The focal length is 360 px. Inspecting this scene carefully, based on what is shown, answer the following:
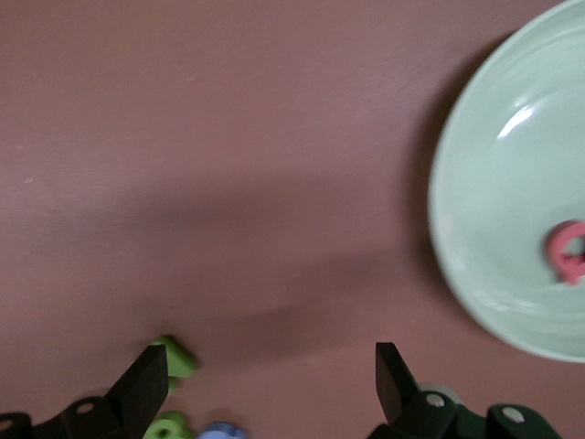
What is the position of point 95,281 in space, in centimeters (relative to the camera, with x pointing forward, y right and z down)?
(22.8, -12.9, 3.9)

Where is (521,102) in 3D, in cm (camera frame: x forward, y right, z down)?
(19.9, 12.9, -6.7)

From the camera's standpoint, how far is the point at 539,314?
0.703ft

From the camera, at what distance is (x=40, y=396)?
0.243 meters

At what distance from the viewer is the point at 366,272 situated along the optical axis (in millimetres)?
222

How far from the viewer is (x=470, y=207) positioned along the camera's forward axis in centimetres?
20.7

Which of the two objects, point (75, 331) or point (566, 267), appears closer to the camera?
point (566, 267)

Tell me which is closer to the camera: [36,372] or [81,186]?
[81,186]

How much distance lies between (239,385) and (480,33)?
26.2cm

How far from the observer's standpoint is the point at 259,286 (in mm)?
226

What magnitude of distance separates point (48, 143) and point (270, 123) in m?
0.135

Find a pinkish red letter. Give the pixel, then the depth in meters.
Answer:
(569, 251), 0.211 meters

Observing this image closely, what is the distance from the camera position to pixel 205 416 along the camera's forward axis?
0.243 m

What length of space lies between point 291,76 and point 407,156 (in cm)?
8.2

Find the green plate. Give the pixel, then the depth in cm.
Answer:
(494,202), 20.8 cm

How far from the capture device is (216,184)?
215 mm

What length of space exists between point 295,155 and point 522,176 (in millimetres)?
134

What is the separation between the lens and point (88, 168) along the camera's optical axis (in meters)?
0.215
